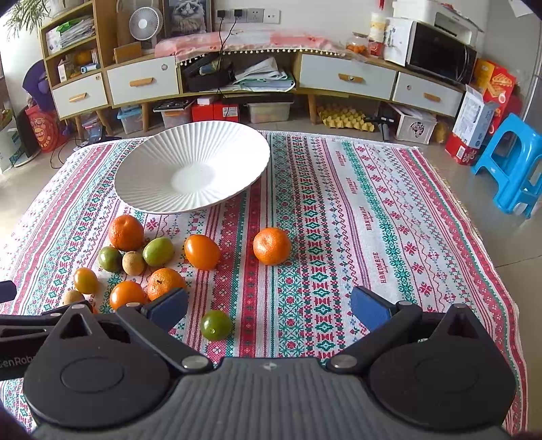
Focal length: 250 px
which is deeper the spot at pixel [216, 154] or the spot at pixel [282, 52]

spot at pixel [282, 52]

Depth to the spot at pixel [413, 127], please. Answer in millimetres. A rough figure will do. Just the number.

1100

From the camera, how far is the spot at pixel [116, 134], in millimetres? A rough figure will do. Just the number.

1116

Between the spot at pixel [216, 154] and the spot at pixel [282, 52], how far is it, in millimetres? A rough figure will do. Just the number.

961

How far is the spot at pixel [195, 104] from me, looking through this camera, in millimetres? A rough figure will do. Just the number.

1083

